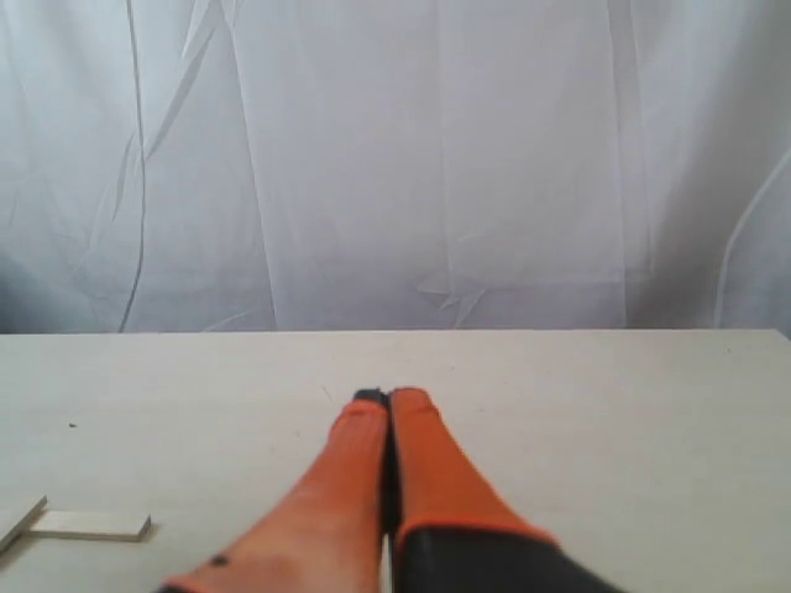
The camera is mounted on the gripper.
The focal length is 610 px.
Does the stick near 87,528 appear on the left or right relative to the tool tip? Reply in plain English.
Answer: I'm going with left.
Based on the wrist camera, what up or down move of the end effector aligns it with the stick near 87,528? Report lengths in m. Reply in plain English.
Answer: Moving 0.252 m down aligns it.
How far to go forward till I'm level with the stick near 87,528? Report lengths in m. Reply in plain English.
Answer: Estimated 0.247 m.
